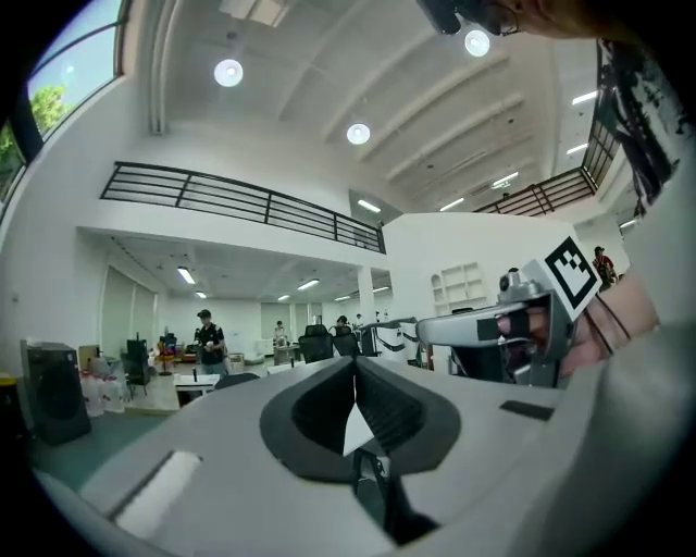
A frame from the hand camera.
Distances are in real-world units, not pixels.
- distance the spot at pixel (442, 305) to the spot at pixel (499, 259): 141.3cm
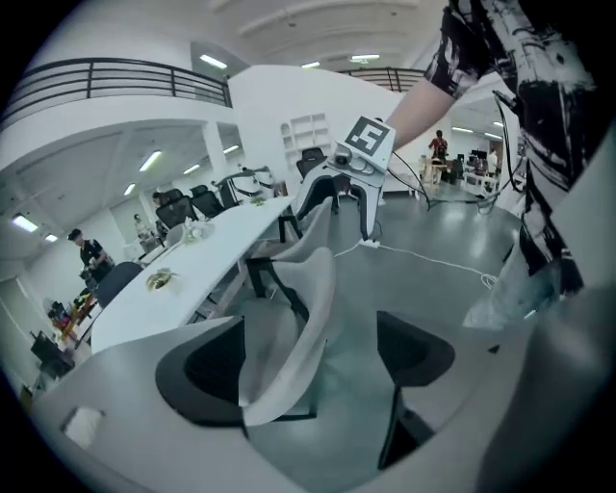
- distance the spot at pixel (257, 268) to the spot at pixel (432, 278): 138.4cm
